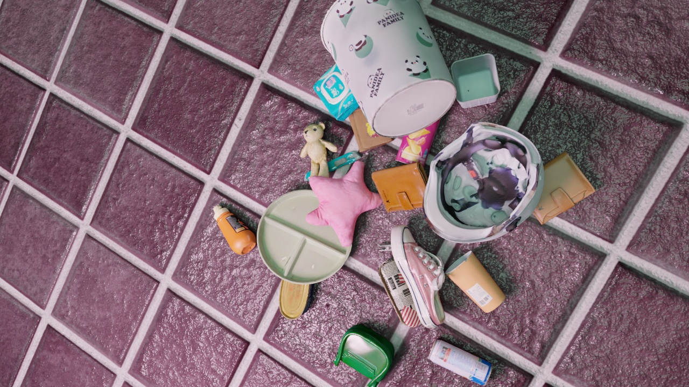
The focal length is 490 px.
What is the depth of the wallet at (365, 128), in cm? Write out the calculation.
Edges: (352, 113), (386, 143)
True size ≈ 11.1 cm
Apparent size = √((386 − 352)² + (143 − 113)²) = 45 px
Depth = focal length × true size ÷ apparent size = 490 × 11.1 ÷ 45 = 120.9 cm
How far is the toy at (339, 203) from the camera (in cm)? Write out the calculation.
Edges: (362, 161), (314, 225)
True size ≈ 18.8 cm
Apparent size = √((362 − 314)² + (225 − 161)²) = 80 px
Depth = focal length × true size ÷ apparent size = 490 × 18.8 ÷ 80 = 115.2 cm
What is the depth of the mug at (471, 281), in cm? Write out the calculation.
Edges: (456, 260), (494, 309)
True size ≈ 13.8 cm
Apparent size = √((494 − 456)² + (309 − 260)²) = 62 px
Depth = focal length × true size ÷ apparent size = 490 × 13.8 ÷ 62 = 109.1 cm
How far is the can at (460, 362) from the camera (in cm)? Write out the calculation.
Edges: (431, 348), (489, 375)
True size ≈ 14.4 cm
Apparent size = √((489 − 431)² + (375 − 348)²) = 64 px
Depth = focal length × true size ÷ apparent size = 490 × 14.4 ÷ 64 = 110.2 cm
